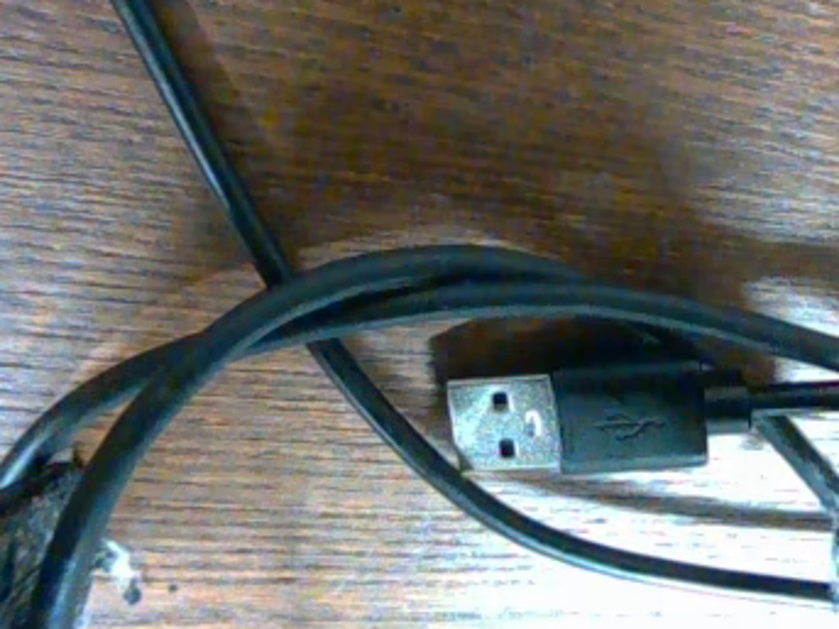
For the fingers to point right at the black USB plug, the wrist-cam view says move up.
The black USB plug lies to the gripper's right.
